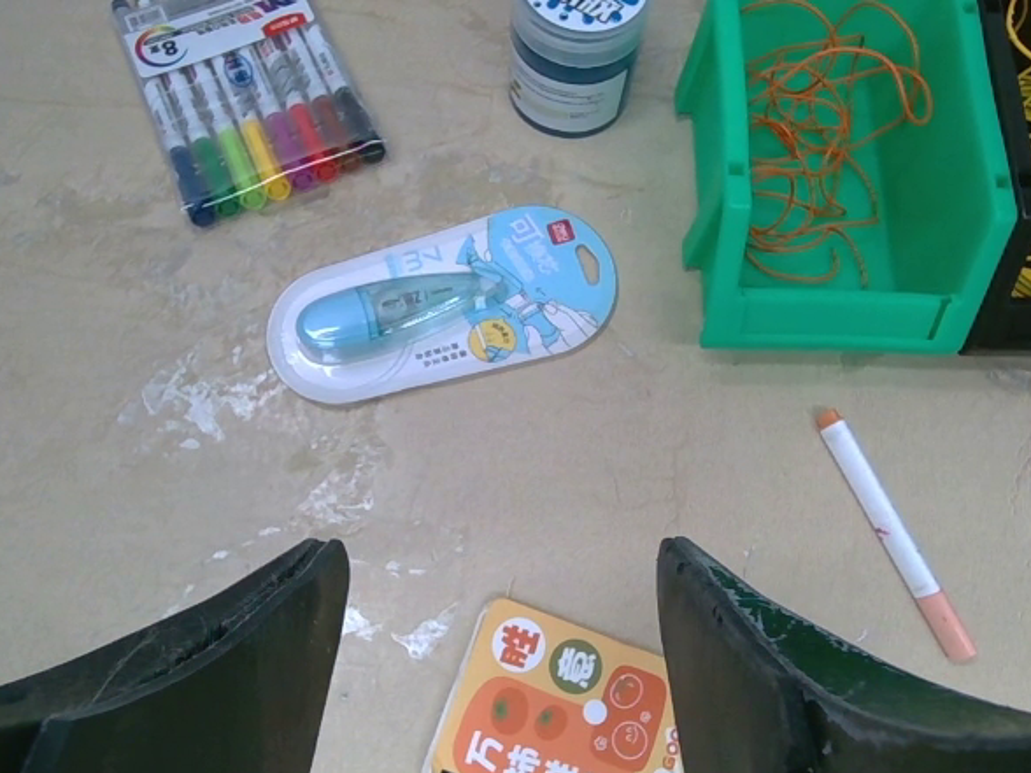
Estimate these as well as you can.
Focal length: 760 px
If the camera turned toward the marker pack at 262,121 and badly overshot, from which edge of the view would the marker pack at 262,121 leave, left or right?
right
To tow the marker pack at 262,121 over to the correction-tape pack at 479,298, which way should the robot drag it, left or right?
right
